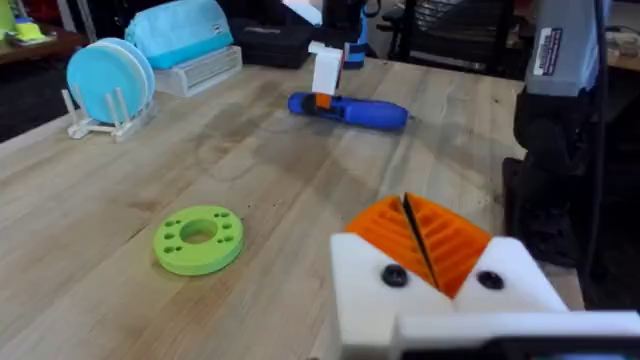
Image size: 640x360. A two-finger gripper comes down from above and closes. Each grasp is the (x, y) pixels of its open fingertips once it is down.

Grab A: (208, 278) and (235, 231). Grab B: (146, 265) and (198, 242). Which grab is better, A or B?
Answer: B

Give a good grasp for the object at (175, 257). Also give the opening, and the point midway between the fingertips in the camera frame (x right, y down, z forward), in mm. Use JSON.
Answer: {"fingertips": [[199, 241], [248, 267]], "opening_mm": 67, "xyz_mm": [-98, 73, 378]}

